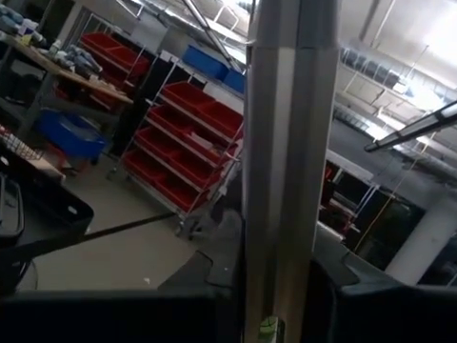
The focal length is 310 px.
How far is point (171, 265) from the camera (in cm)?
295.5
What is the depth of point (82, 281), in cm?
210.7
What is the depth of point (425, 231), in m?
4.639
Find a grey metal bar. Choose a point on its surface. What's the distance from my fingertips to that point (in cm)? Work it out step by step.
Where the fingertips would meet: at (263, 228), depth: about 11.0 cm
Grey metal bar: at (293, 53), depth: about 6.1 cm
Forward = object depth - fingertip depth = 6.1 - 11.0 = -4.9 cm
Right of the fingertips: about 0.1 cm
Down from the fingertips: about -4.3 cm
Total distance = sqrt(forward^2 + right^2 + down^2) = sqrt((-4.9)^2 + 0.1^2 + (-4.3)^2) = 6.5 cm
